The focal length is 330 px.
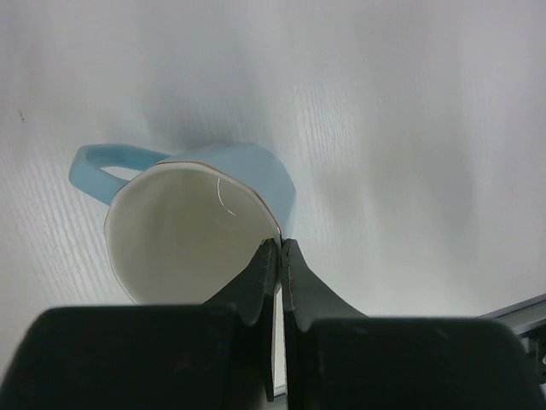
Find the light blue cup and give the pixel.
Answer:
(249, 175)

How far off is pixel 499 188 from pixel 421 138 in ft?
0.33

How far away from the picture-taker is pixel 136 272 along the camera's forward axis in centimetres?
16.0

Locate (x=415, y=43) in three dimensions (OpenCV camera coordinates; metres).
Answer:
(0.108, -0.127, 0.258)

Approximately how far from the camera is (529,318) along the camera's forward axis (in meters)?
0.36

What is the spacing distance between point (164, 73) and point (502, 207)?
1.048ft

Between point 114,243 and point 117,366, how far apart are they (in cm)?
13.6

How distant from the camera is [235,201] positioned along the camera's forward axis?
0.676ft

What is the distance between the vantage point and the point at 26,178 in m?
0.22

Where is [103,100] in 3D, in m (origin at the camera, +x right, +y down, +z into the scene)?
(-0.117, -0.070, 0.222)

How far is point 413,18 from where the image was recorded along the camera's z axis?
25.3cm

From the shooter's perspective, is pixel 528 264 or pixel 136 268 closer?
pixel 136 268

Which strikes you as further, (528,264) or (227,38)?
(528,264)

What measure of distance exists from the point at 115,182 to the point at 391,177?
211 millimetres

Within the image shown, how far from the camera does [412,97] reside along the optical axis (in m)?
0.27

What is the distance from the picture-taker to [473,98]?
281mm

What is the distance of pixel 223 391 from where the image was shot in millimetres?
34
